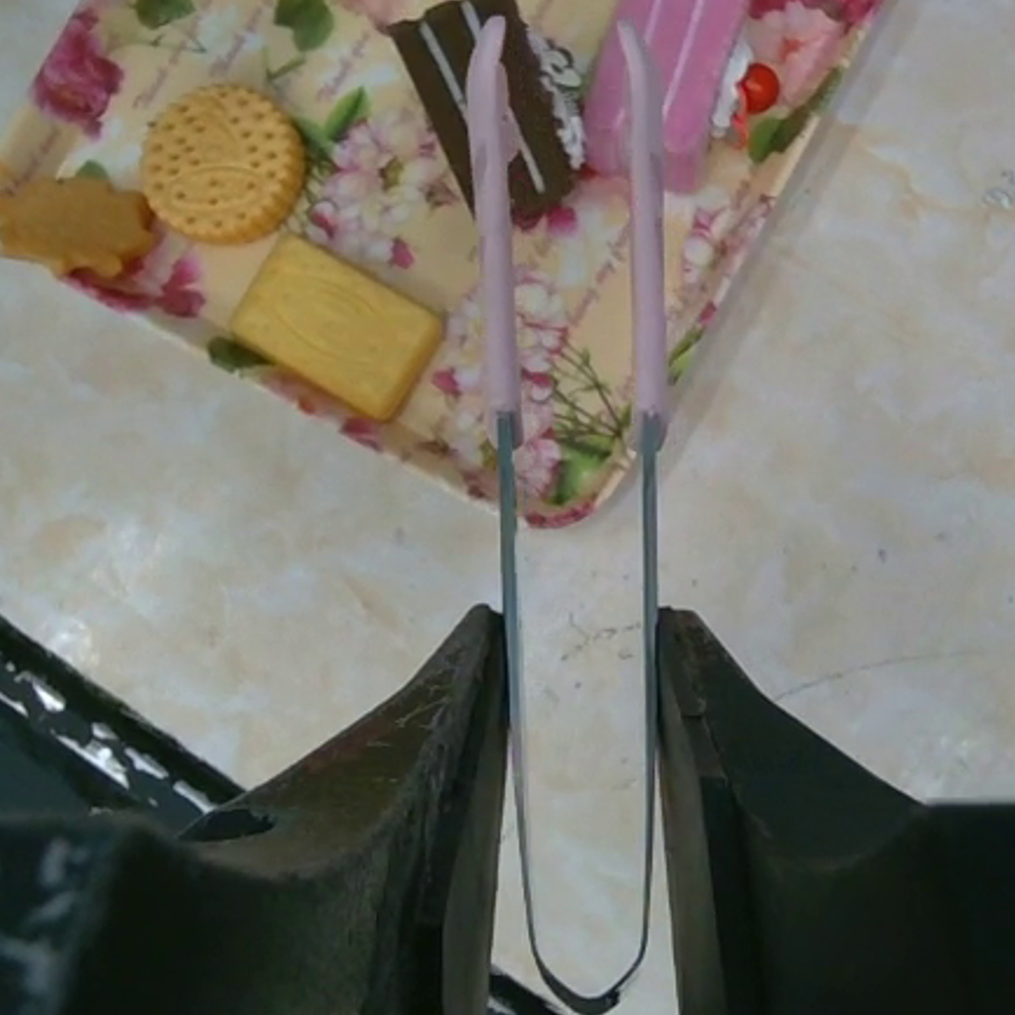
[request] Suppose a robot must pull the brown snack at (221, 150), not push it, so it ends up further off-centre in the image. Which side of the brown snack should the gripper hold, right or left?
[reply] left
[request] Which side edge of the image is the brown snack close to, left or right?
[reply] left
